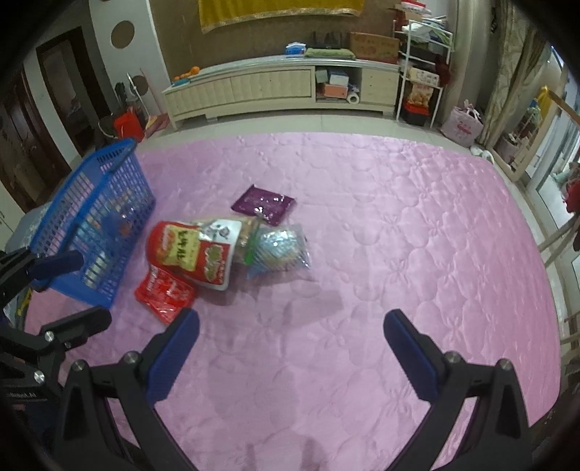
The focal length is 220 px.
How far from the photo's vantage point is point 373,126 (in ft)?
3.828

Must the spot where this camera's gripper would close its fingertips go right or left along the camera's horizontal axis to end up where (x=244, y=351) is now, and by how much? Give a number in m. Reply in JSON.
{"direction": "left", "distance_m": 0.046}

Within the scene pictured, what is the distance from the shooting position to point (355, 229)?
0.870ft

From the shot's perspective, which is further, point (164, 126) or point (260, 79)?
point (164, 126)

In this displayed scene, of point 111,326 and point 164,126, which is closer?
point 111,326

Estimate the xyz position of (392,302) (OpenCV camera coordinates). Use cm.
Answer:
(10.7, 5.9, 21.1)

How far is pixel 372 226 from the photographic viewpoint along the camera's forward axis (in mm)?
265

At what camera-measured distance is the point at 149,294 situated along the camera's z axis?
0.748 ft

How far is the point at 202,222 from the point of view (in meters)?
0.257

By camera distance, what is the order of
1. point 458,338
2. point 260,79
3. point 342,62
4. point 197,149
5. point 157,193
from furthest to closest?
point 260,79 > point 342,62 > point 197,149 > point 157,193 > point 458,338

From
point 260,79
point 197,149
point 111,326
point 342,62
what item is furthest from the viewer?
point 260,79

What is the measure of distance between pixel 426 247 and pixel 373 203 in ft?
0.308

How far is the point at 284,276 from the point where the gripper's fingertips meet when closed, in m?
0.108

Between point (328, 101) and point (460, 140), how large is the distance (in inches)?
37.95

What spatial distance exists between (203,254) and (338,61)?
138.6 centimetres

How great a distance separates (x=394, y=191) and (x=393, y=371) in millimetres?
244

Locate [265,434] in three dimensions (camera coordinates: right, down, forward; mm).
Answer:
(-24, 174, 150)

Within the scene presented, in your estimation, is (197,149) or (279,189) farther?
(197,149)

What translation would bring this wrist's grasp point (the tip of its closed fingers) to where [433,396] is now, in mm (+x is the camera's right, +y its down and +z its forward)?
(49, 16, -77)

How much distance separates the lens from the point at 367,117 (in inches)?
48.79

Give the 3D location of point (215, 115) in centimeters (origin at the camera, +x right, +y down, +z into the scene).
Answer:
(-53.0, -92.5, 130.3)

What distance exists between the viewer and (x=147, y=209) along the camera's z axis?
300mm

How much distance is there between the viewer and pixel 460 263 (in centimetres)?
22.2

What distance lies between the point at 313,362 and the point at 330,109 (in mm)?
1567

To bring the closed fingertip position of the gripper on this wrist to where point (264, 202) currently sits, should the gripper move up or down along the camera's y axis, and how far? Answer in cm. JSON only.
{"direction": "up", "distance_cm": 9.6}

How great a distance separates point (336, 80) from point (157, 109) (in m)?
1.513

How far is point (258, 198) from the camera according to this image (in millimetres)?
295
